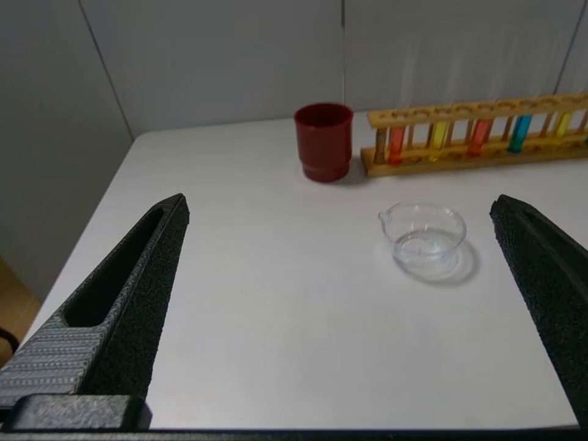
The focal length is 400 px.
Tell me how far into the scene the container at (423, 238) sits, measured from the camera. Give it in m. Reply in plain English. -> Looks like 0.458 m.
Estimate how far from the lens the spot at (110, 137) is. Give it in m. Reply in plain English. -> About 0.775 m from the camera.
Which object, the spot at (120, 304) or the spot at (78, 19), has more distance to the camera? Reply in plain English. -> It would be the spot at (78, 19).
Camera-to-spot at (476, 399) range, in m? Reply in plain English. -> It's about 0.314 m away.
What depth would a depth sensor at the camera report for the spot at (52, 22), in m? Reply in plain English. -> Looks like 0.636 m.
